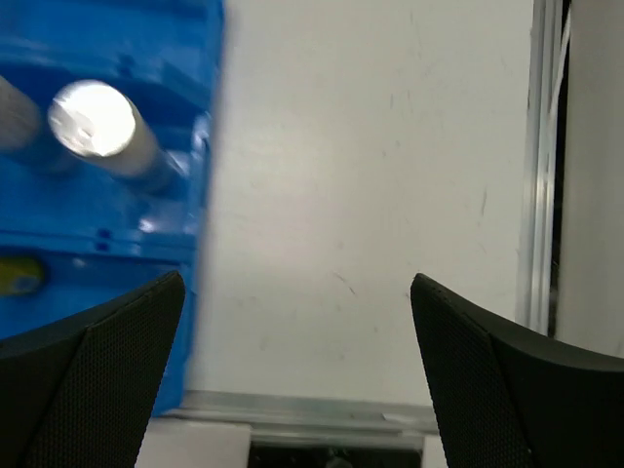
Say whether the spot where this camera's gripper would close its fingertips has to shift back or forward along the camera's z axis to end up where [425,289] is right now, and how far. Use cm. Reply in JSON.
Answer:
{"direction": "back", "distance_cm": 1.9}

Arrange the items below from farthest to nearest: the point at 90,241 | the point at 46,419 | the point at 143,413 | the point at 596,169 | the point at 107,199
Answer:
the point at 596,169 → the point at 107,199 → the point at 90,241 → the point at 143,413 → the point at 46,419

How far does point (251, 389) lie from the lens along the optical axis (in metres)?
0.430

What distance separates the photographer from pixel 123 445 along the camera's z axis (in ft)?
0.342

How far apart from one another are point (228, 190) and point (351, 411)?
0.975ft

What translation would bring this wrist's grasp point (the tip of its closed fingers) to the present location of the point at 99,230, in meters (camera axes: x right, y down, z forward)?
(-0.171, -0.024, 0.166)

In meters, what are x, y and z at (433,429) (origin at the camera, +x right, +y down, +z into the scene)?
(0.147, 0.230, 0.459)

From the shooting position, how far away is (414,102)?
0.480 meters

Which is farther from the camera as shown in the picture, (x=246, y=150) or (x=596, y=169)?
(x=596, y=169)

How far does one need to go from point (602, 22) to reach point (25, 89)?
2.377 ft

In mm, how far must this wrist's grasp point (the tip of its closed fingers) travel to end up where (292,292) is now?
298

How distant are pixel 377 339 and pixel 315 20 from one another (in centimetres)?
39.8

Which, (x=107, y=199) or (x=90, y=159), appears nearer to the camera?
(x=90, y=159)

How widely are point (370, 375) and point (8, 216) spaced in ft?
1.441

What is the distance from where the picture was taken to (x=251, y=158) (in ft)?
1.470

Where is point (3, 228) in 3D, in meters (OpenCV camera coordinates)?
(-0.249, -0.009, 0.305)

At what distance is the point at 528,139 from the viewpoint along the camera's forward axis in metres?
0.508

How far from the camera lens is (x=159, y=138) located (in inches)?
17.04

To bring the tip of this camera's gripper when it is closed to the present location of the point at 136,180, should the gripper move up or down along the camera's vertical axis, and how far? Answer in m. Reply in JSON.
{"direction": "up", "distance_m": 0.073}

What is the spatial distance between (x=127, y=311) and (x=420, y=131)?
44.6 cm

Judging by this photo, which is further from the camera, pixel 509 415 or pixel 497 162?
pixel 497 162

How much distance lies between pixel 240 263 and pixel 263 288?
3.9cm

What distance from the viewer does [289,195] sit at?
17.75 inches

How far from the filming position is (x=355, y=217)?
0.459 m

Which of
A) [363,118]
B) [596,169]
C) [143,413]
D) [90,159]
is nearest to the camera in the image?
[143,413]

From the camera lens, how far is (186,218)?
0.379 metres

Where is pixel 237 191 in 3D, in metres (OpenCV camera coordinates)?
(-0.087, -0.056, 0.443)
